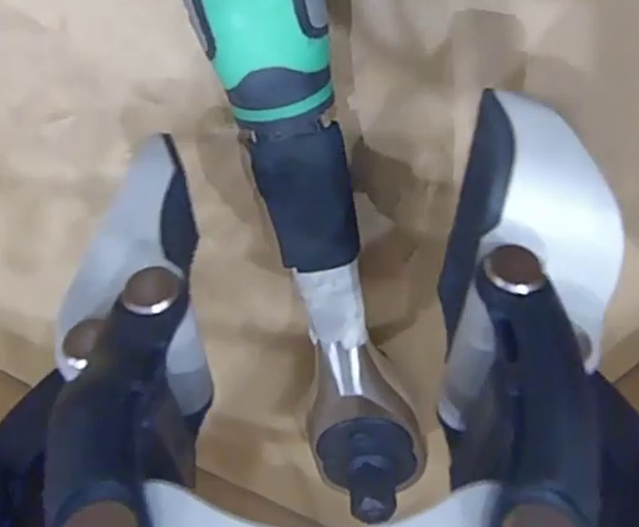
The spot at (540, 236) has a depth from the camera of 9.2 centimeters.
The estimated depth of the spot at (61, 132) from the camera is 14.8 centimeters.
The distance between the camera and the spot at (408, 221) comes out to 16.0 centimeters.
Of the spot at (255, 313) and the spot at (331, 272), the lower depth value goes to the spot at (331, 272).
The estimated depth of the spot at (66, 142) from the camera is 14.9 centimeters.
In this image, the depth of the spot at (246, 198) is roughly 15.7 centimeters.
